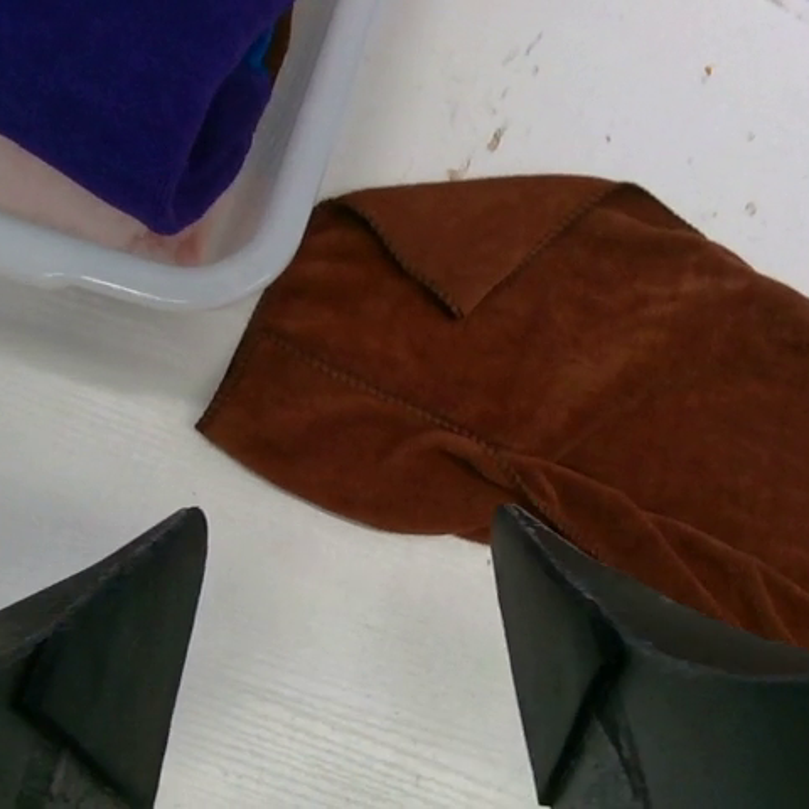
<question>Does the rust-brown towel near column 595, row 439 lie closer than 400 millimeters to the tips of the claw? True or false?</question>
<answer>True</answer>
